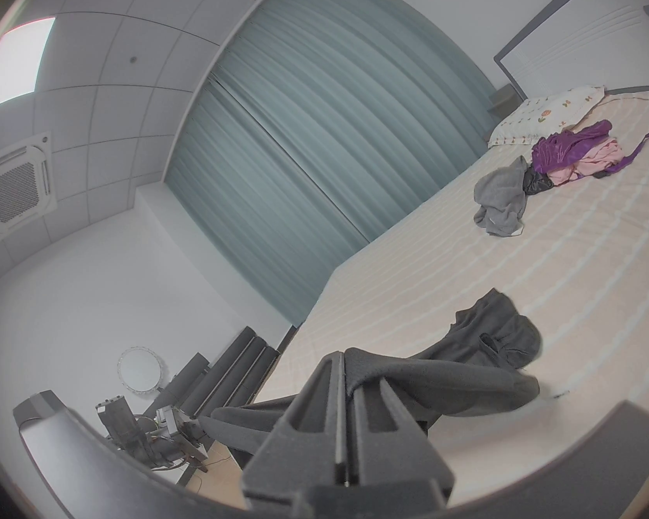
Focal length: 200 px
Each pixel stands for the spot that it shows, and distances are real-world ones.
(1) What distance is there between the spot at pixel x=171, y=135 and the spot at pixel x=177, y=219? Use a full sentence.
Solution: The actual distance between the spot at pixel x=171, y=135 and the spot at pixel x=177, y=219 is close to 1.09 m.
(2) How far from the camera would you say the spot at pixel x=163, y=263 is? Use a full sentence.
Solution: The image puts the spot at pixel x=163, y=263 at a depth of 2.28 m.
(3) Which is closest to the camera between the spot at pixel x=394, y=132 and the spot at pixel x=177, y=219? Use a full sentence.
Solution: In the comparison between the spot at pixel x=394, y=132 and the spot at pixel x=177, y=219, the closer to the camera is the spot at pixel x=394, y=132.
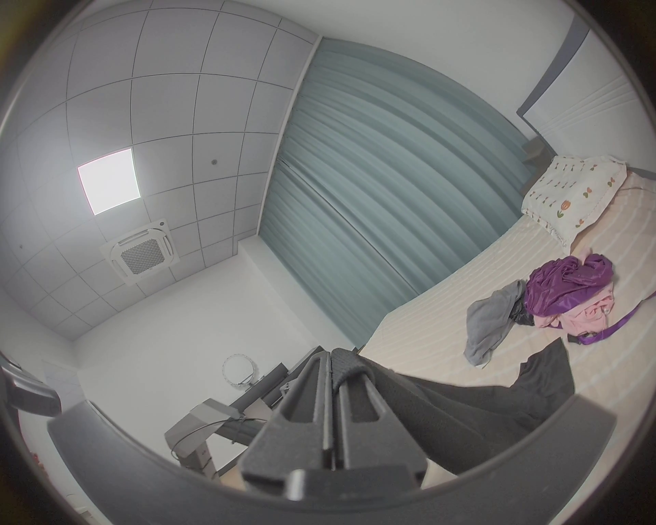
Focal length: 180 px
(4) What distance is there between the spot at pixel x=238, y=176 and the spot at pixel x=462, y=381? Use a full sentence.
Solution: The actual distance between the spot at pixel x=238, y=176 and the spot at pixel x=462, y=381 is close to 2.80 m.
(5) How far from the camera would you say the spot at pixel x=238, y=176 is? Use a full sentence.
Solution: The image puts the spot at pixel x=238, y=176 at a depth of 2.09 m.
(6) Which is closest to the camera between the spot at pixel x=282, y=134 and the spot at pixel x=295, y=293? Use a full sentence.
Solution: In the comparison between the spot at pixel x=282, y=134 and the spot at pixel x=295, y=293, the closer to the camera is the spot at pixel x=282, y=134.
